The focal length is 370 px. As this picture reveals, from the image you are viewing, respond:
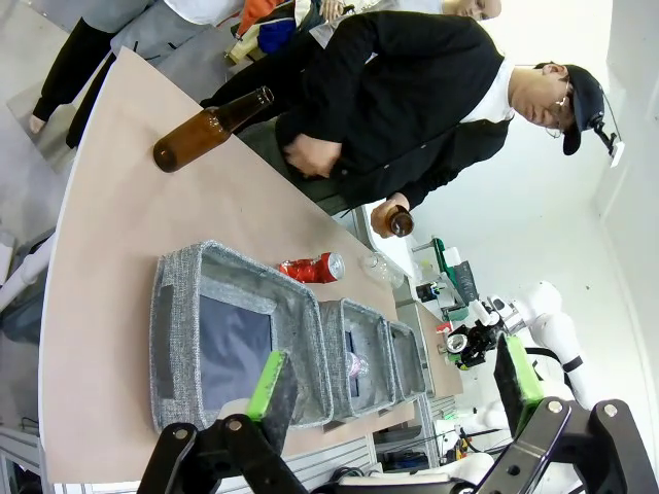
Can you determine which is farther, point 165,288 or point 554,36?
point 554,36

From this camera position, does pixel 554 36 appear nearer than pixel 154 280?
No

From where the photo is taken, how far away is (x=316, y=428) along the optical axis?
0.649 m

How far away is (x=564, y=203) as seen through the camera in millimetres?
3523

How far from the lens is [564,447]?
0.289 ft

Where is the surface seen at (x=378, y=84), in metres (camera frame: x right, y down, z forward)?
(0.107, -0.372, 0.767)

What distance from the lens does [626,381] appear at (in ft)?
8.976

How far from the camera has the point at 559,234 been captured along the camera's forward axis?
11.987 feet

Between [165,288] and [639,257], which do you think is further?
[639,257]

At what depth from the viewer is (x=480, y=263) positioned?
4037mm

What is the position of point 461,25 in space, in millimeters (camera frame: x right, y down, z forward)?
(290, -501, 681)

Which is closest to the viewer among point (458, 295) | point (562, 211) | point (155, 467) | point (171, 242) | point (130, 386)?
point (155, 467)

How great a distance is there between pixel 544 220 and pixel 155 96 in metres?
4.265

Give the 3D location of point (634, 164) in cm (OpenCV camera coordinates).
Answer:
(273.7, -79.6, 248.3)

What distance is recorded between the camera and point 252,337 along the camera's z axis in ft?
1.842

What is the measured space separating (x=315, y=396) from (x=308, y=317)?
13.3 cm

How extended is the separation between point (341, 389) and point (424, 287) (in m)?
1.743

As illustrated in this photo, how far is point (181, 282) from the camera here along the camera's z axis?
15.52 inches

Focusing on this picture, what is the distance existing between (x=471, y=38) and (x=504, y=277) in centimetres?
362.5

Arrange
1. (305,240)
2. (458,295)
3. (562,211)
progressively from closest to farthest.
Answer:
1. (305,240)
2. (458,295)
3. (562,211)

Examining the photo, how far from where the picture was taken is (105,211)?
1.275 ft

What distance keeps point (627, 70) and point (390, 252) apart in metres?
2.464

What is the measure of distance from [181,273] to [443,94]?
0.671 m
